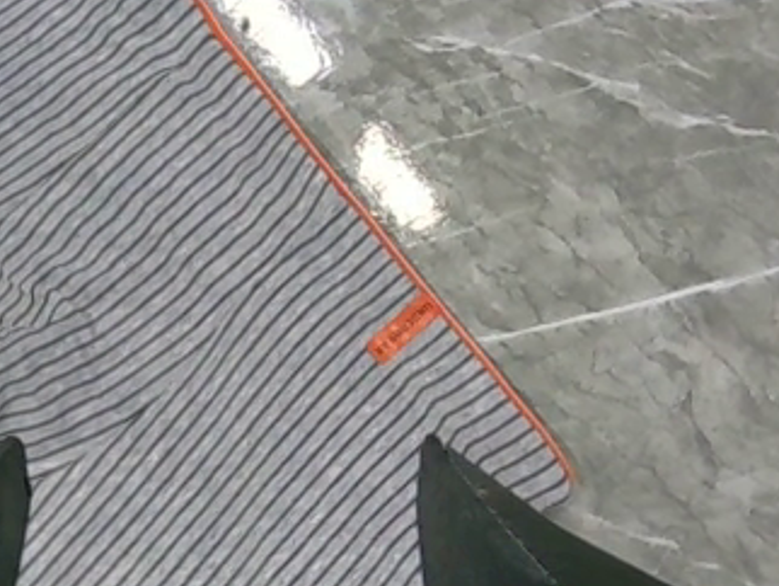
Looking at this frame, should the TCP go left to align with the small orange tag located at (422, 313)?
No

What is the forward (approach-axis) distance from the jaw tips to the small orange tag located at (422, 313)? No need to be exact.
Roughly 0.15 meters

